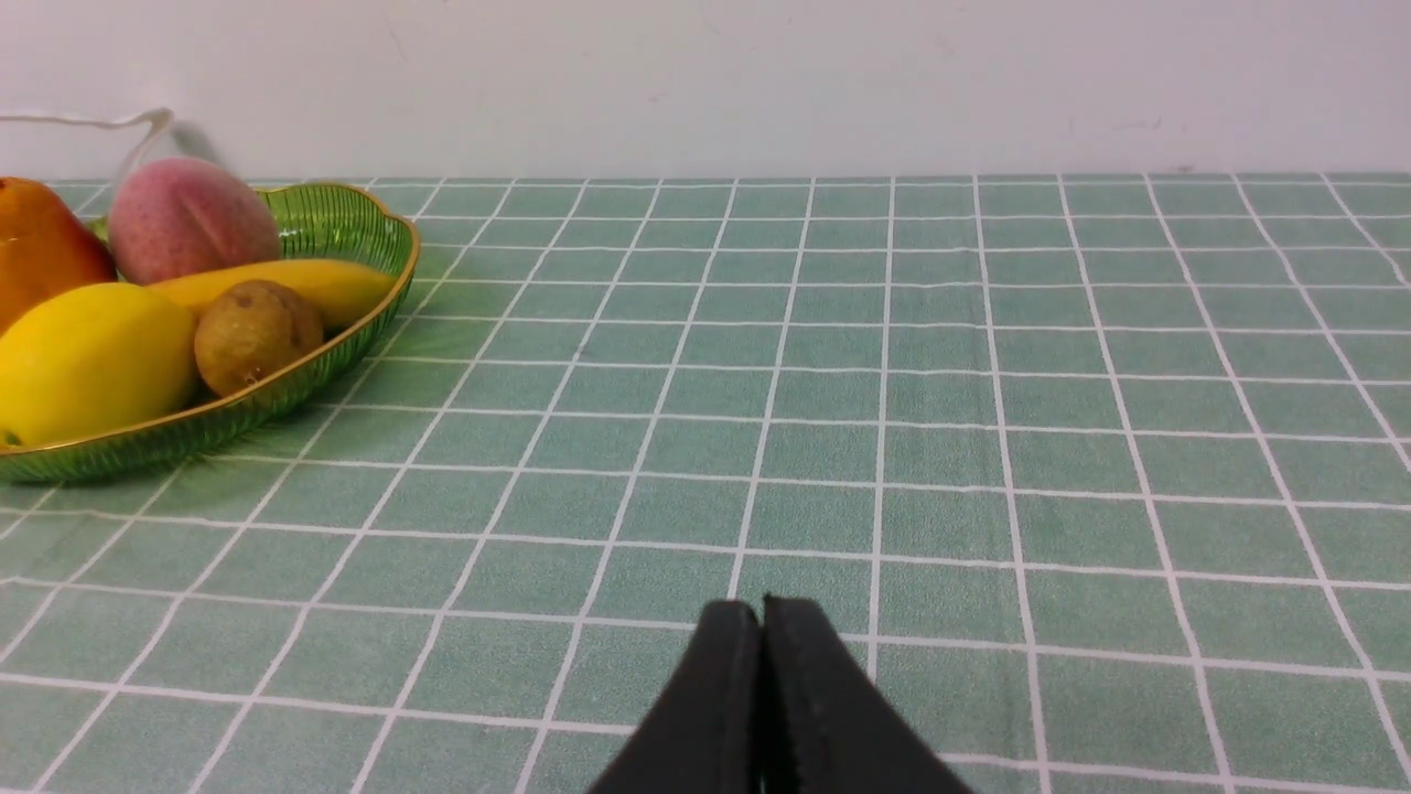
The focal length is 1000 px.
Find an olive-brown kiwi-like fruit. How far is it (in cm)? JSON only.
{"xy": [257, 335], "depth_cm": 42.0}
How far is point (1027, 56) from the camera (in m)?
0.568
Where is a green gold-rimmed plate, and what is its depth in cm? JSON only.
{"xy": [330, 216], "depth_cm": 55.7}
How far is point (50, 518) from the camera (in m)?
0.403
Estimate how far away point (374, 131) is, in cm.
65.3
